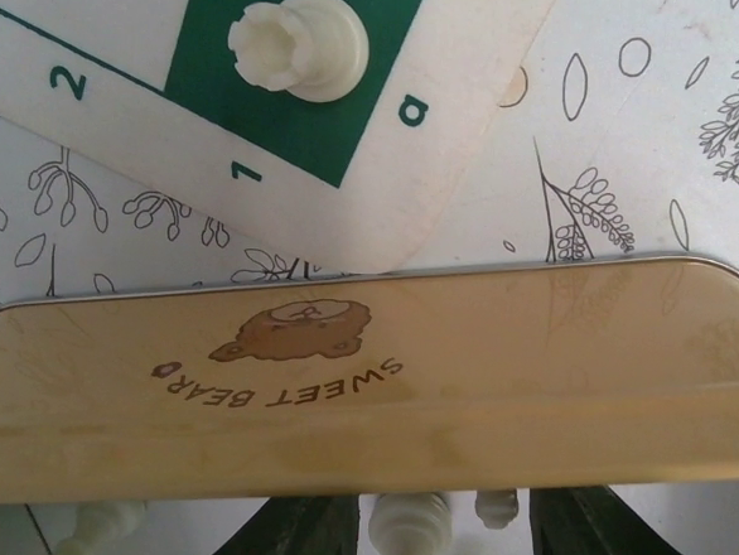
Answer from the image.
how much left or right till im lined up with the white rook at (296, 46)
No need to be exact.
Something like 2 centimeters to the left.
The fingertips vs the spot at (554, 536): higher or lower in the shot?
The fingertips are higher in the shot.
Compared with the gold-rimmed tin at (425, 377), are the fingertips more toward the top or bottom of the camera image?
The fingertips are closer to the bottom edge than the gold-rimmed tin at (425, 377).
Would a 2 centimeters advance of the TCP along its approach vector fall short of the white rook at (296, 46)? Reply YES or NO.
NO.
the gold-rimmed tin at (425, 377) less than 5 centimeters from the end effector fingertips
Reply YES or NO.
YES.
